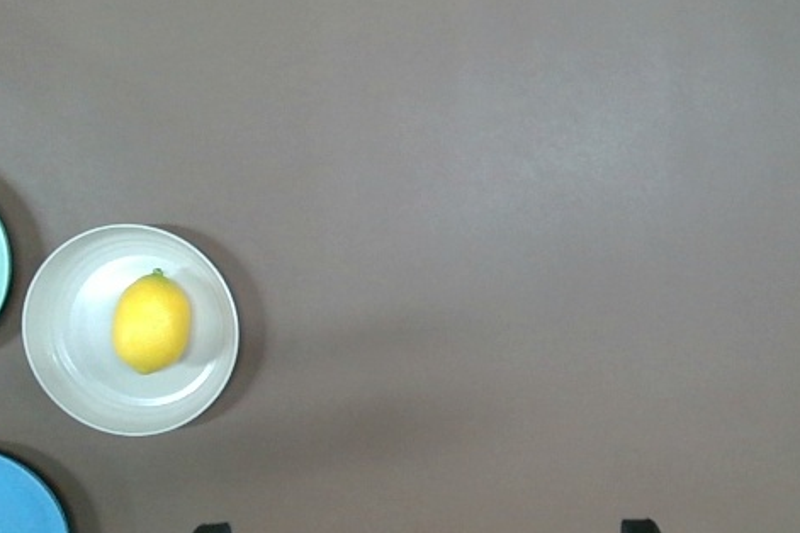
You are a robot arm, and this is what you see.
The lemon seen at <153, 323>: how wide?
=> I'd say 7.7 centimetres.
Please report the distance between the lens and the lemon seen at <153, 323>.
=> It's 56.4 centimetres away.
